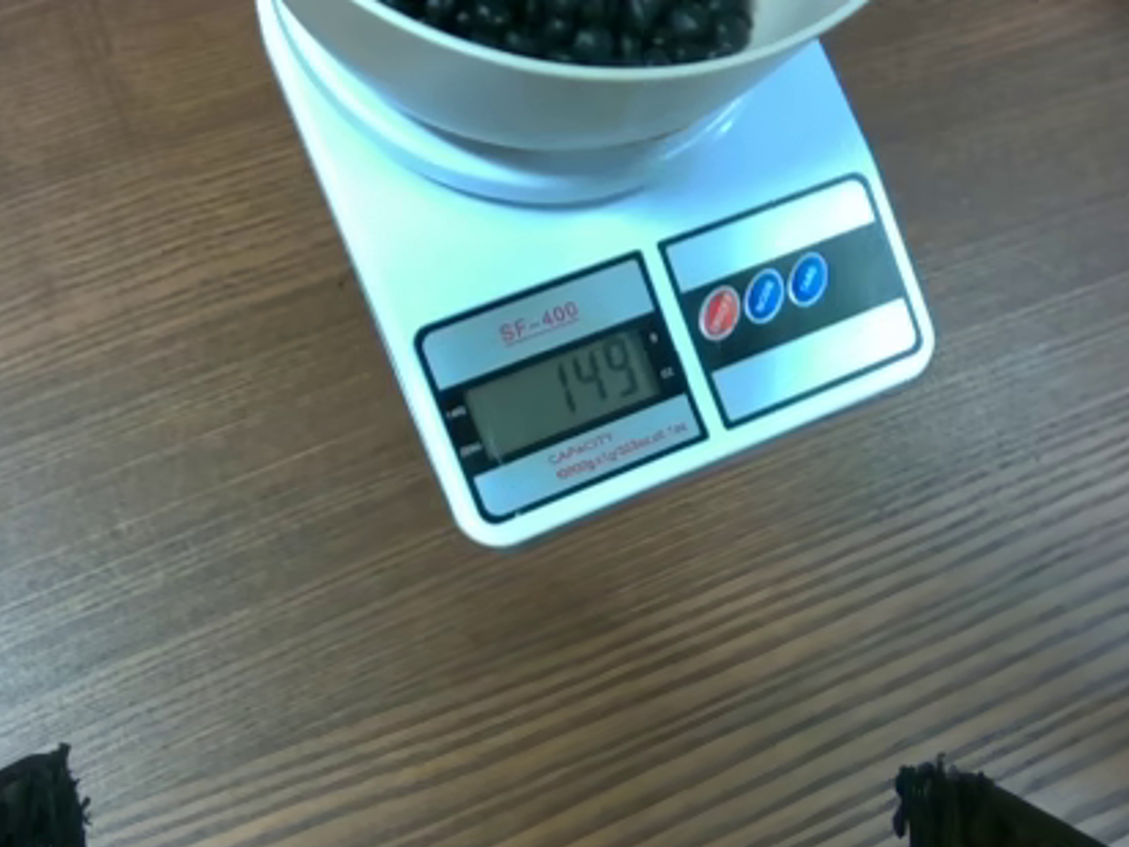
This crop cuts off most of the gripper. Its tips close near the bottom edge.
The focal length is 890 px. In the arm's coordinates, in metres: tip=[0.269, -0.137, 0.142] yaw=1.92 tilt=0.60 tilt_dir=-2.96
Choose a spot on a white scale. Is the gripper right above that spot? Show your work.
White scale: at (642, 327)
Going straight down, the gripper lands at: (448, 690)
Offset right in the image ≈ 0.051 m
Offset up in the image ≈ 0.099 m
Image right, in the arm's axes = (cos(yaw), sin(yaw)) = (cos(1.92), sin(1.92)) = (-0.342, 0.940)
Image up, in the arm's axes = (-sin(yaw), cos(yaw)) = (-0.940, -0.342)
Move = offset right × image right + offset up × image up = 0.051 × (-0.342, 0.940) + 0.099 × (-0.940, -0.342) = (-0.111, 0.014) m
New position = tip + move = (0.269, -0.137) + (-0.111, 0.014) = (0.158, -0.123) m
Length of the move = √((-0.111)² + 0.014²) = 0.112 m
Lined up (within 0.02 m)? 0.112 ≥ 0.02, so no
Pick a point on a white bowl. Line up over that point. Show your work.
White bowl: at (486, 94)
Going straight down, the gripper lands at: (448, 690)
Offset right in the image ≈ 0.002 m
Offset up in the image ≈ 0.122 m
Image right, in the arm's axes = (cos(yaw), sin(yaw)) = (cos(1.92), sin(1.92)) = (-0.342, 0.940)
Image up, in the arm's axes = (-sin(yaw), cos(yaw)) = (-0.940, -0.342)
Move = offset right × image right + offset up × image up = 0.002 × (-0.342, 0.940) + 0.122 × (-0.940, -0.342) = (-0.115, -0.040) m
New position = tip + move = (0.269, -0.137) + (-0.115, -0.040) = (0.154, -0.177) m
Length of the move = √((-0.115)² + (-0.040)²) = 0.122 m
Already lined up (within 0.02 m)? 0.122 ≥ 0.02, so no
